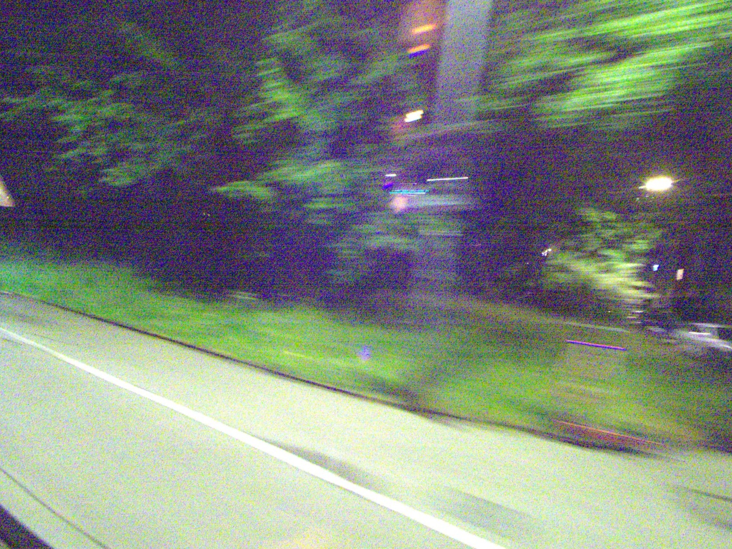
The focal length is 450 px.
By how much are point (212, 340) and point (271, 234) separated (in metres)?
3.75

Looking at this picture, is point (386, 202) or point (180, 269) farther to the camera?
point (180, 269)

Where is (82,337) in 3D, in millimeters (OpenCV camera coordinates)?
(-4318, 921, 6836)

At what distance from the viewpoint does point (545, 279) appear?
66.7 feet

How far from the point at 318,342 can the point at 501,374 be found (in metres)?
2.86

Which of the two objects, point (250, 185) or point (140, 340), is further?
point (250, 185)

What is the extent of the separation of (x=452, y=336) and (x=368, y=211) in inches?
122

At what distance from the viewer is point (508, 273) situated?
830 inches

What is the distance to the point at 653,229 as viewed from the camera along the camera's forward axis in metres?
10.9

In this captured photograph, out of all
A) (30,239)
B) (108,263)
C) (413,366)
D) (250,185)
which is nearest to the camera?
(413,366)

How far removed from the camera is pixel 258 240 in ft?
34.0

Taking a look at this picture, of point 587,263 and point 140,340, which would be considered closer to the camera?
point 140,340

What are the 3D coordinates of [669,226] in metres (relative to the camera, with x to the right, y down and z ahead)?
(5.99, -0.92, 8.95)

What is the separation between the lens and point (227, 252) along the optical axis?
2169 centimetres

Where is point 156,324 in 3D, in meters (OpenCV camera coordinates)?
(-3.76, 0.86, 8.06)

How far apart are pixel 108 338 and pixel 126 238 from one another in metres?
20.2

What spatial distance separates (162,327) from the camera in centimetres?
802

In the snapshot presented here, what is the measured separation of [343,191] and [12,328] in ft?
19.7

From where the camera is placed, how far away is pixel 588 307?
17.2 metres

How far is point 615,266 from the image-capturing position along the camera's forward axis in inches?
674

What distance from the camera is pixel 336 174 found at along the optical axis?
9310 mm

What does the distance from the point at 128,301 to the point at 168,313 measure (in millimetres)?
1449

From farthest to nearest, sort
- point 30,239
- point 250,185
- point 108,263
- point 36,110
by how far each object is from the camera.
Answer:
point 30,239 → point 108,263 → point 36,110 → point 250,185
